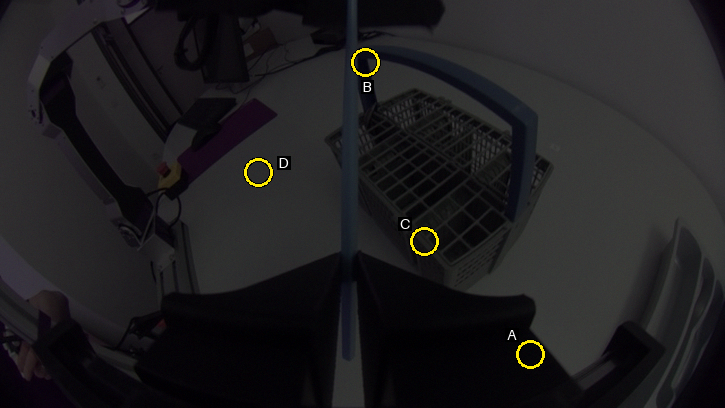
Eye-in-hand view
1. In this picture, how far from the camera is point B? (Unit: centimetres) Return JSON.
{"value_cm": 26.0}
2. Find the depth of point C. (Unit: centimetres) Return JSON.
{"value_cm": 18.5}
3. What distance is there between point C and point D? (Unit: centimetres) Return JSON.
{"value_cm": 42.2}
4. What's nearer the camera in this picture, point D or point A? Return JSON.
{"value": "point A"}
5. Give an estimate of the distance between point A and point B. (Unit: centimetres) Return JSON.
{"value_cm": 28.6}
